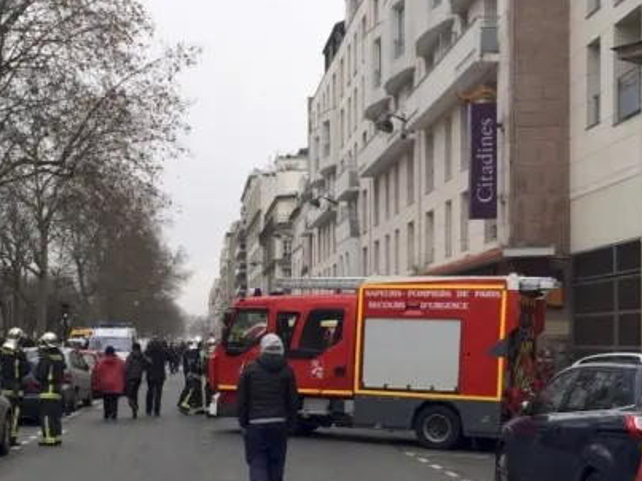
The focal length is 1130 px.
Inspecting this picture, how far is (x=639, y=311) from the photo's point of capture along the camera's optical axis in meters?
24.3

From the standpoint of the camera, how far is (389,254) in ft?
163

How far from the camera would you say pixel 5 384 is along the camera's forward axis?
60.9ft

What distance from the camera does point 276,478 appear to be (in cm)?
1117

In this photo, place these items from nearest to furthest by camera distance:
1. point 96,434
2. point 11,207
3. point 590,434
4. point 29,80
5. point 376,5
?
point 590,434 → point 96,434 → point 29,80 → point 376,5 → point 11,207

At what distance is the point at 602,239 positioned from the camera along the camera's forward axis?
26539 millimetres

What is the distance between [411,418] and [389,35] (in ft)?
95.0

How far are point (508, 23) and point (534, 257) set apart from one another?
6181 millimetres

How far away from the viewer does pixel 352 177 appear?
58.6 m

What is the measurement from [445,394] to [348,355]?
2.09 metres

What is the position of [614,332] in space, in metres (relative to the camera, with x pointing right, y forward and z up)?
(6.66, 25.96, -2.08)

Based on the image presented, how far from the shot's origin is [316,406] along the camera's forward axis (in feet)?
68.2

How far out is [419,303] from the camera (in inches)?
782

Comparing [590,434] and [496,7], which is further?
[496,7]

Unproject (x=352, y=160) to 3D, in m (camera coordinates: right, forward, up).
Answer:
(1.69, 59.95, 4.27)

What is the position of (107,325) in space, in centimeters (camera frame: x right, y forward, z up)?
(-1245, 6514, -497)

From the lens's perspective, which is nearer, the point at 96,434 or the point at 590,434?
the point at 590,434

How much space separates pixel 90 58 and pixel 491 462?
23.3m

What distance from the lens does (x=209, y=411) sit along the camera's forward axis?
83.9ft

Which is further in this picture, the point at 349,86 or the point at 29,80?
the point at 349,86

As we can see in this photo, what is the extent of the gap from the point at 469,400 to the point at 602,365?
8646 millimetres

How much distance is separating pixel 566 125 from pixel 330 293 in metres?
9.75

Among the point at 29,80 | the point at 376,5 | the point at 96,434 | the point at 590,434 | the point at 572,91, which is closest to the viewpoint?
the point at 590,434
